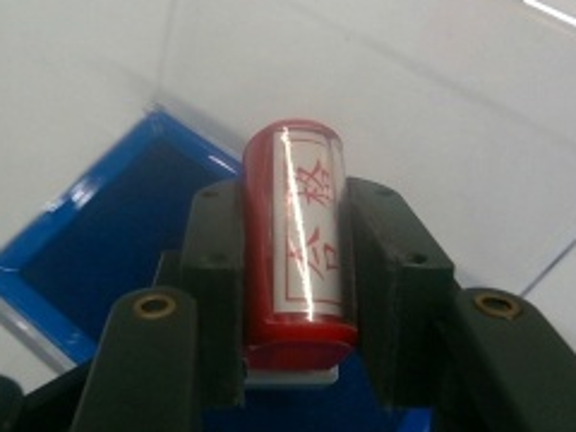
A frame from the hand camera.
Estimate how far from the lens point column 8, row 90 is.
about 8.0 in
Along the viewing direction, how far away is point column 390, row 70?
about 9.0 in
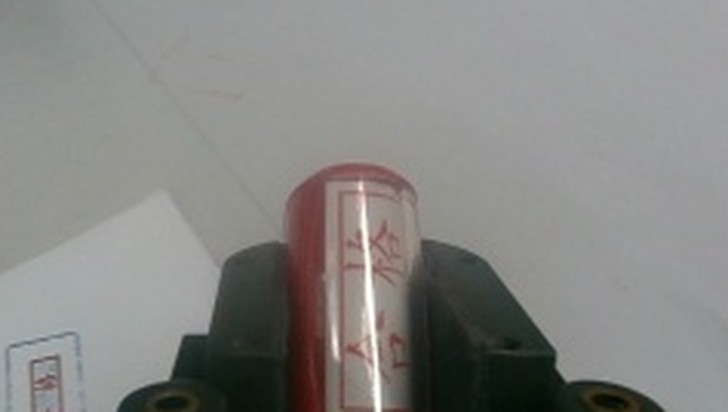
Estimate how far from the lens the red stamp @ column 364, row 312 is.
about 3.6 in
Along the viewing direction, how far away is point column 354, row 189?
about 4.0 in
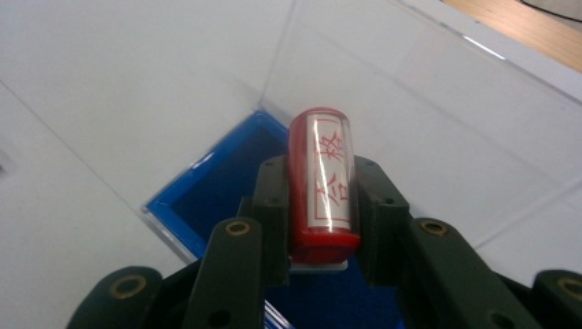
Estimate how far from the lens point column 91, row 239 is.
about 5.9 in
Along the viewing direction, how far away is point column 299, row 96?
about 8.1 in
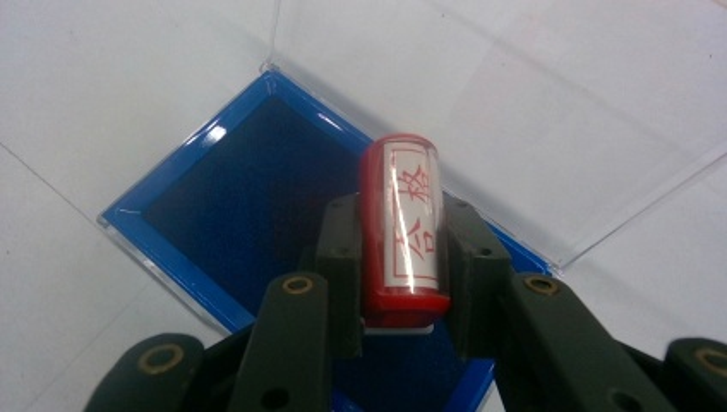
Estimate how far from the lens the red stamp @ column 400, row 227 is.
about 3.4 in
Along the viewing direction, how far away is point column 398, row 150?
about 3.8 in
